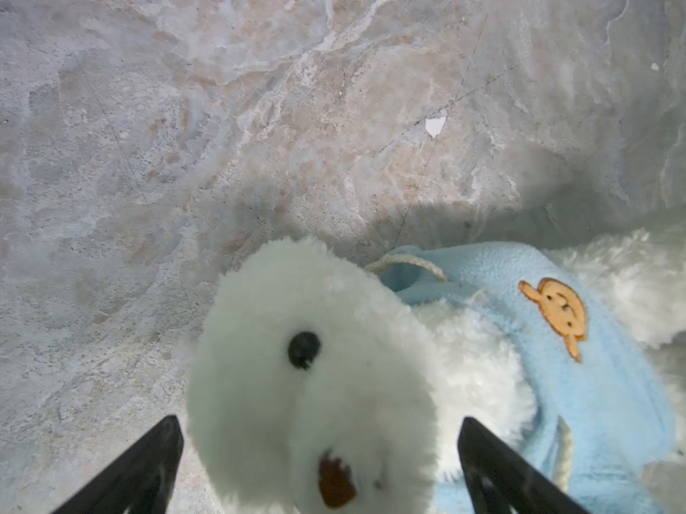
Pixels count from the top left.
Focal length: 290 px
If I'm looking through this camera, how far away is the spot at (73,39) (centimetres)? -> 18.4 centimetres
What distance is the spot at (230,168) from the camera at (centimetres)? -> 19.9 centimetres
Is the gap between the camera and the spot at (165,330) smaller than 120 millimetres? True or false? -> False
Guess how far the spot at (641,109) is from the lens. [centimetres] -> 29.7 centimetres
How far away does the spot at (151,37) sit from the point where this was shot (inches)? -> 7.7 inches
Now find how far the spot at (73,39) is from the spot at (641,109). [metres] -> 0.473 metres
